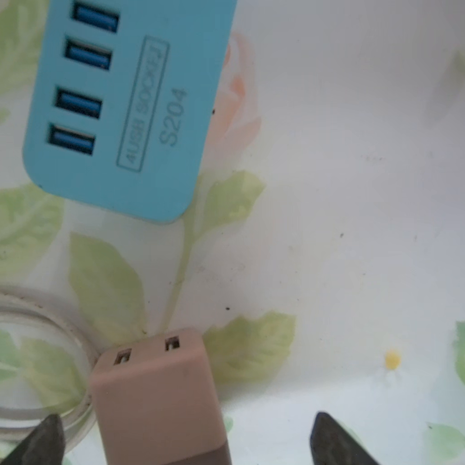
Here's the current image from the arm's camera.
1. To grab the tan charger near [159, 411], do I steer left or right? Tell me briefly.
Left, judging by the image.
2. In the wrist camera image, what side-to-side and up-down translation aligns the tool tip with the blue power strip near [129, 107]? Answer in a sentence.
Move the gripper 1 in to the left and 3 in up.
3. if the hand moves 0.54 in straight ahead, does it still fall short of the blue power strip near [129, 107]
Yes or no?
Yes
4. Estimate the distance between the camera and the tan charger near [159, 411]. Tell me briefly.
Somewhere near 4 in.
